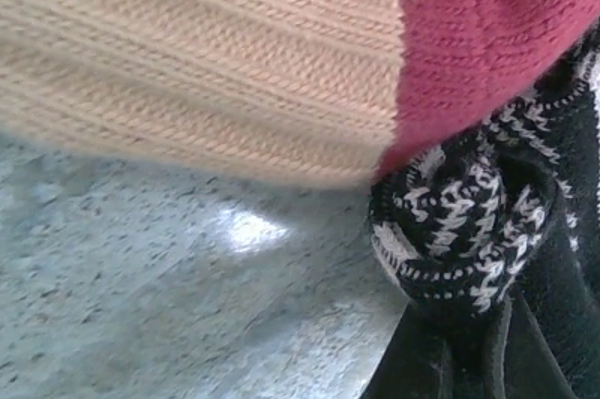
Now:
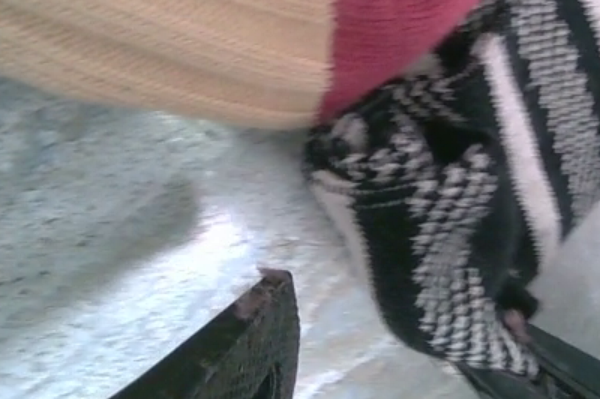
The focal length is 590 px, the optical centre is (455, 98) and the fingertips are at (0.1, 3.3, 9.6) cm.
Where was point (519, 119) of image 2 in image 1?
out of view
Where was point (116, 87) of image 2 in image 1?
[125, 138]
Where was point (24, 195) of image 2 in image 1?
[17, 263]
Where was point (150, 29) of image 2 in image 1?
[169, 64]
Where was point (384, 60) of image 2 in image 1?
[465, 108]
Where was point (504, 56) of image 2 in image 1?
out of view
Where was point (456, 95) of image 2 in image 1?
[551, 126]
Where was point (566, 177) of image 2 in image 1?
out of view
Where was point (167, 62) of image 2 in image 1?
[190, 105]
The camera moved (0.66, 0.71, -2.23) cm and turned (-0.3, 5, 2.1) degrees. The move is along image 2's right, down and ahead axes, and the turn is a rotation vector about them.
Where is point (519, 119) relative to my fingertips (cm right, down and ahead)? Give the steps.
Match in image 1: out of view, so can't triangulate
Depth by eye ≈ 14.4 cm
Right of the camera = (x − centre x) × depth ÷ focal length = (519 − 455) × 14.4 ÷ 590 = 1.6 cm
Down from the camera = (y − centre y) × depth ÷ focal length = (119 − 98) × 14.4 ÷ 590 = 0.5 cm
From the fingertips = (right, down, depth) − fingertips = (1.6, 0.5, 14.4) − (0.1, 3.3, 9.6) = (1.5, -2.8, 4.8) cm
Would closing now pinch that exact spot? no
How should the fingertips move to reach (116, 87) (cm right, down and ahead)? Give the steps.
Match in image 1: (125, 138)
Lens distortion: small
Without the rotation = (125, 138) rotated by (0.3, -5, -2.1) degrees = (56, 151)
Parallax in y = 151 − 87 = 64 px
Pixels from centre = 151 − 98 = 53 px
Depth = (focal length × move down − pixels from centre × move ahead) ÷ parallax = (590 × 0.71 − 53 × (-2.23)) ÷ 64 = (418.9 − (-118.19)) ÷ 64 = 537.09 ÷ 64 = 8.4 cm
Right of the camera = (x − centre x) × depth ÷ focal length = (116 − 455) × 8.4 ÷ 590 = -4.8 cm
Down from the camera = (y − centre y) × depth ÷ focal length = (87 − 98) × 8.4 ÷ 590 = -0.2 cm
From the fingertips = (right, down, depth) − fingertips = (-4.8, -0.2, 8.4) − (0.1, 3.3, 9.6) = (-4.9, -3.5, -1.2) cm
Would closing now pinch that exact spot? no
